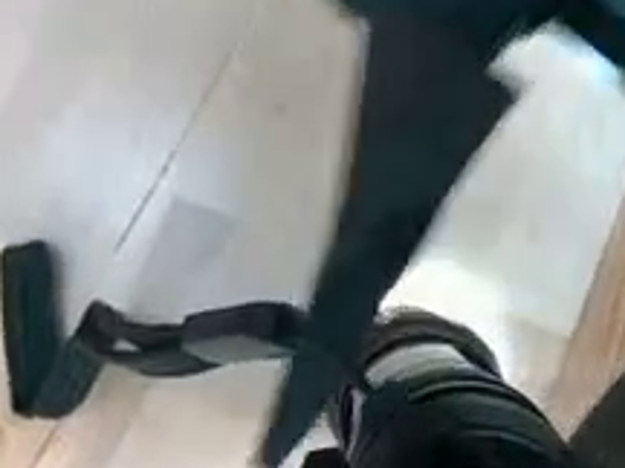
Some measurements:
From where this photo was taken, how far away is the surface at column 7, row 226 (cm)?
21.3 cm.

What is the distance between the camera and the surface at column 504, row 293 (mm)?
219 mm.

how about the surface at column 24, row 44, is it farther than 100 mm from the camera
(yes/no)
Yes.

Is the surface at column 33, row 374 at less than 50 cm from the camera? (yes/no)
Yes.

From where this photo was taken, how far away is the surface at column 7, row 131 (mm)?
216 mm.

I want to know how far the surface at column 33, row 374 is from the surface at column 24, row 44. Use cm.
7.2 cm.

